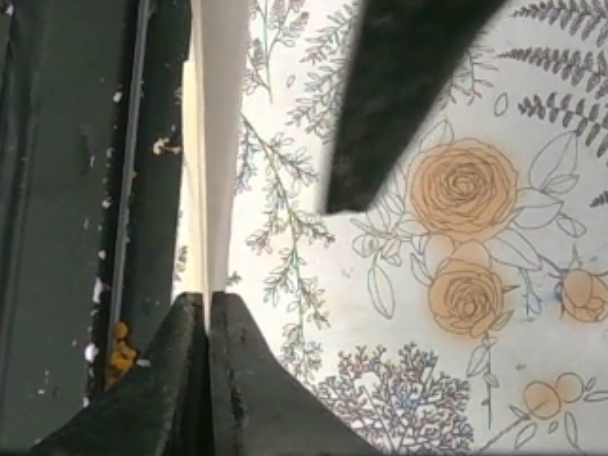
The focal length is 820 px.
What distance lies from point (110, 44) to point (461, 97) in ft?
0.518

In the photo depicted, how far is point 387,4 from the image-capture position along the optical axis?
63mm

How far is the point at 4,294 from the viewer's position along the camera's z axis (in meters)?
0.347

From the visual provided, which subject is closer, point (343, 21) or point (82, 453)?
point (82, 453)

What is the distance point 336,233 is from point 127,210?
9.4 centimetres

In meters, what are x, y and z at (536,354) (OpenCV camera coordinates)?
(0.079, 0.044, 0.294)

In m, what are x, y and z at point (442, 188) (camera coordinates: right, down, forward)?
(0.051, -0.015, 0.316)

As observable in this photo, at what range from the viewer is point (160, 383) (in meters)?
0.099

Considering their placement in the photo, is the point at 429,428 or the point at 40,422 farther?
the point at 40,422

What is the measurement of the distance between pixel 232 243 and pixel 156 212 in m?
0.040

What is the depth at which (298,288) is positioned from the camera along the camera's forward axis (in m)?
0.319

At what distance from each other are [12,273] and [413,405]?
17.9cm

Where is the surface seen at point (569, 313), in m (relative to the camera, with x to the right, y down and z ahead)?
(0.090, 0.029, 0.295)

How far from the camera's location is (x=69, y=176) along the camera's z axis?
0.354 meters

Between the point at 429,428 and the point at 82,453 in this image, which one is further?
the point at 429,428

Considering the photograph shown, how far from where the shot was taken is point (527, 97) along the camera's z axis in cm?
31.7

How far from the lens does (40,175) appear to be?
0.357 meters

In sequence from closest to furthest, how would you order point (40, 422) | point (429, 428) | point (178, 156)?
point (429, 428), point (40, 422), point (178, 156)

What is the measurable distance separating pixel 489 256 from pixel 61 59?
0.689 ft

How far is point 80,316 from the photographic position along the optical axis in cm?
33.6

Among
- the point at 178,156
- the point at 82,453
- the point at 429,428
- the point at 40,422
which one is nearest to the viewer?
the point at 82,453

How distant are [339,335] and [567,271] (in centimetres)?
8.3

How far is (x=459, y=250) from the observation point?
30.9cm
